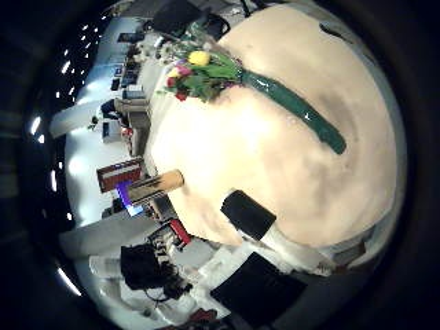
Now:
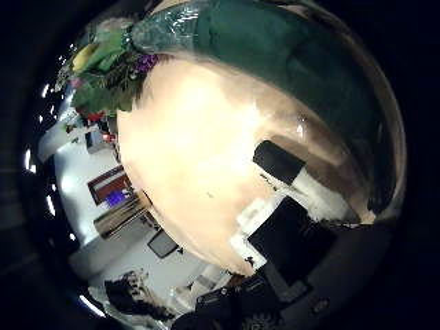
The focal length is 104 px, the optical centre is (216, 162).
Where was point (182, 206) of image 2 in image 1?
[229, 168]
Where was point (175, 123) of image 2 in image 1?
[245, 116]
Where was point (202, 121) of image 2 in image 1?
[260, 117]
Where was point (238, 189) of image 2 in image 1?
[272, 144]
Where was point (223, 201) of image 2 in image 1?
[263, 153]
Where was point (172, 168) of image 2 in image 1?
[234, 139]
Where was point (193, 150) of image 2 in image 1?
[252, 128]
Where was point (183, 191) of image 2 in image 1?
[236, 154]
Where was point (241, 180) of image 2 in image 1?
[273, 140]
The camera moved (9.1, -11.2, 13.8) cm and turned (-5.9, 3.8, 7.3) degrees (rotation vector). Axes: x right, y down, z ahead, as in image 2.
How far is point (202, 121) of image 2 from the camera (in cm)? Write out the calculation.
In image 1: (260, 117)
Lens distortion: too large to triangulate
Estimated depth ≈ 9.5 cm
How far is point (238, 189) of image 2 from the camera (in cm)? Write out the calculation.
In image 1: (272, 144)
Lens distortion: small
Corrected for the turn = (272, 144) rotated by (5.9, -3.8, -7.3) degrees = (261, 127)
Disparity in y = 127 - 189 = -62 px
Pixels from centre = 127 - 162 = -35 px
Depth = (focal length · move down - pixels from centre · move ahead) / disparity = (104 · (-11.2) - (-35) · 13.8) / (-62) = (-1164.8 - (-483)) / (-62) = -681.8 / (-62) = 11.0 cm
